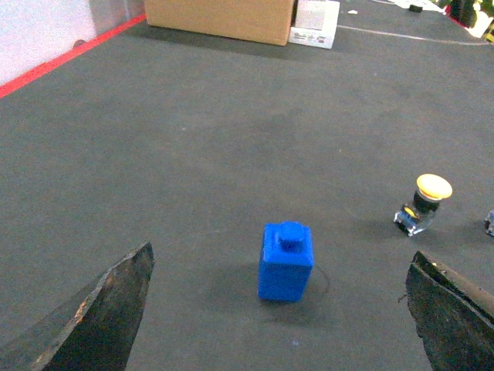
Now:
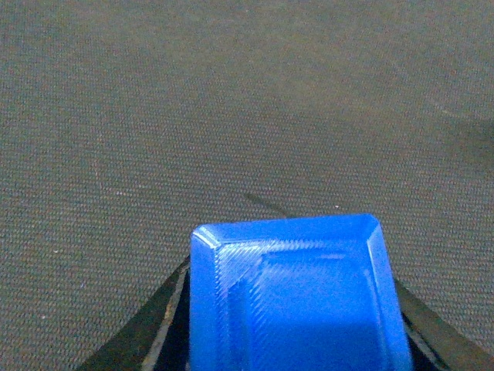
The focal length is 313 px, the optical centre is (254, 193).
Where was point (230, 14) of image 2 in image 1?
[272, 170]
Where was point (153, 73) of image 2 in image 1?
[241, 190]
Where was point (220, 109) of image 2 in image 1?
[267, 205]
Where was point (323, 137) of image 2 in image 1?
[307, 219]
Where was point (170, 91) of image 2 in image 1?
[248, 197]
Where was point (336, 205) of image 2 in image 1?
hidden
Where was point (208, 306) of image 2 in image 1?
[272, 234]
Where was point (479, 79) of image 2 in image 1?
[376, 204]
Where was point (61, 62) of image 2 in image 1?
[205, 182]
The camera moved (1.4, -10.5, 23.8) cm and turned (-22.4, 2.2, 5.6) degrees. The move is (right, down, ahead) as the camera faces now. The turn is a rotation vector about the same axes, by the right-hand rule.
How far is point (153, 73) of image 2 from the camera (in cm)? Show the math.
Same point in image 1: (241, 190)
Lens distortion: small
With the camera's turn undone = (241, 190) rotated by (22.4, -2.2, -5.6) degrees = (221, 63)
Shift in x = 221 − 153 = 68 px
Pixels from centre = 221 − 254 = -33 px
Depth = (focal length × move right − pixels from centre × move ahead) ÷ shift = (313 × 1.4 − (-33) × 23.8) ÷ 68 = (438.2 − (-785.4)) ÷ 68 = 1223.6 ÷ 68 = 18.0 cm
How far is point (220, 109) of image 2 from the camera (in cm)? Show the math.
Same point in image 1: (267, 205)
Lens distortion: small
With the camera's turn undone = (267, 205) rotated by (22.4, -2.2, -5.6) degrees = (250, 77)
Shift in y = 77 − 109 = -32 px
Pixels from centre = 77 − 193 = -116 px
Depth = (focal length × move down − pixels from centre × move ahead) ÷ shift = (313 × (-10.5) − (-116) × 23.8) ÷ (-32) = (-3286.5 − (-2760.8)) ÷ (-32) = -525.7 ÷ (-32) = 16.4 cm
